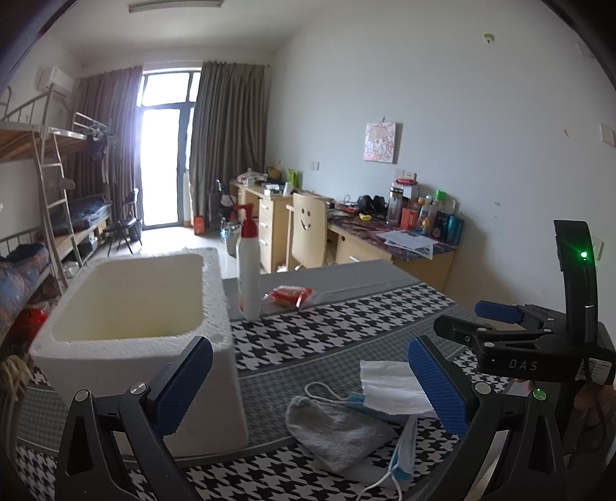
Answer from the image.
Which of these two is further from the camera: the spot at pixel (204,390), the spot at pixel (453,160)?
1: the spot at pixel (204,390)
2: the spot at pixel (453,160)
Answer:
2: the spot at pixel (453,160)
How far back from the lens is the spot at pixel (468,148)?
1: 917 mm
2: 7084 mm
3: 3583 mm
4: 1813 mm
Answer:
1: 917 mm
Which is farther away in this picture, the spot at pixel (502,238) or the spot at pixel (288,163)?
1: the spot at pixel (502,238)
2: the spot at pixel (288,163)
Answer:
2: the spot at pixel (288,163)
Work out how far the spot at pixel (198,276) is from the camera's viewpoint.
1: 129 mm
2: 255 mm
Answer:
2: 255 mm
